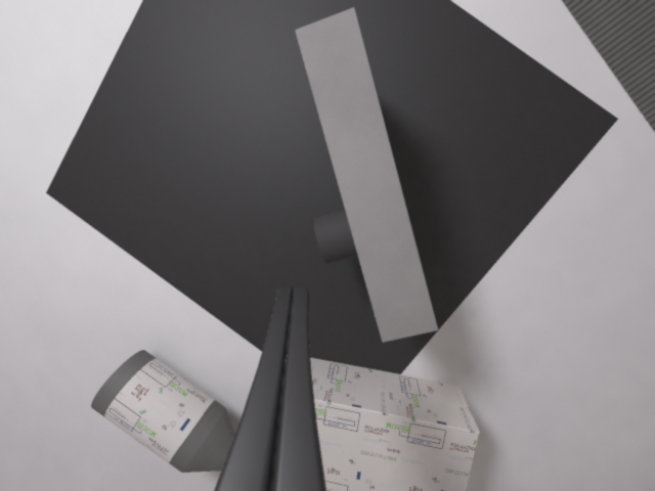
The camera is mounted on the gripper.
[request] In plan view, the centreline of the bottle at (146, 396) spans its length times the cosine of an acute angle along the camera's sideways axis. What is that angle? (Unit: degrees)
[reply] roughly 34°
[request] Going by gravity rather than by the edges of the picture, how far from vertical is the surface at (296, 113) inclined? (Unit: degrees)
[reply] roughly 90°
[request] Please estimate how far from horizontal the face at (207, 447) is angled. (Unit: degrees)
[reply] roughly 46°
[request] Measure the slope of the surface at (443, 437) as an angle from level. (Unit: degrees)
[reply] roughly 0°
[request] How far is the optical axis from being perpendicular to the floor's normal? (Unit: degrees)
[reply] roughly 79°
